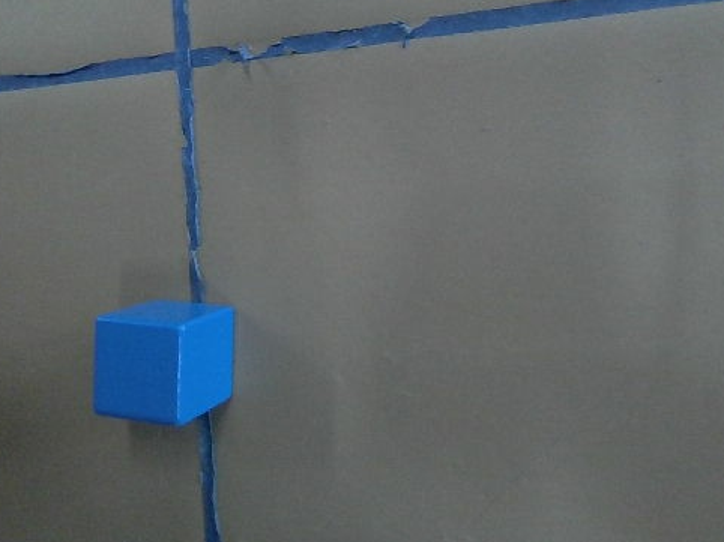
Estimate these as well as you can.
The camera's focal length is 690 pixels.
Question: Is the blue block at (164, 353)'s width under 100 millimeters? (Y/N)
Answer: Y

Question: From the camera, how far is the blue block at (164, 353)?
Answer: That's 0.327 meters.

